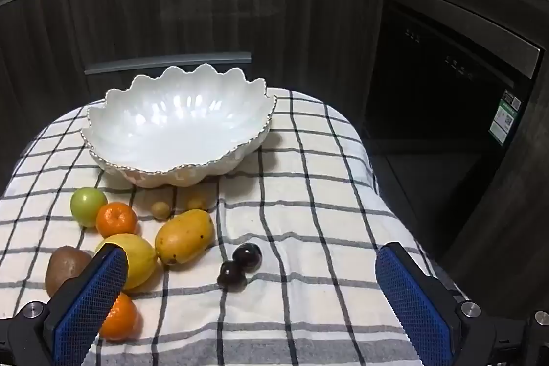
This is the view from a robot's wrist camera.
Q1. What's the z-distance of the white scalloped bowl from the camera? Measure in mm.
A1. around 494 mm

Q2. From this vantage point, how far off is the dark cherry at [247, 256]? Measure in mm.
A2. around 285 mm

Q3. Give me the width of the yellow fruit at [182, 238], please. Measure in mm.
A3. around 46 mm

